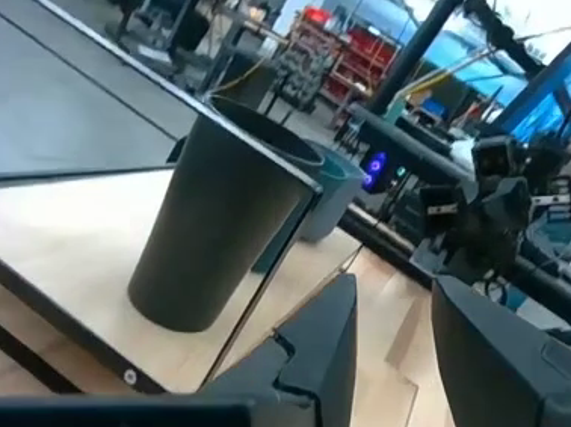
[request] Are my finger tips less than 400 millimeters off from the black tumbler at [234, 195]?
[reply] yes
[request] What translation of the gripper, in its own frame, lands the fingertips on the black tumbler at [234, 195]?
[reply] left: 75 millimeters, down: 29 millimeters and forward: 159 millimeters
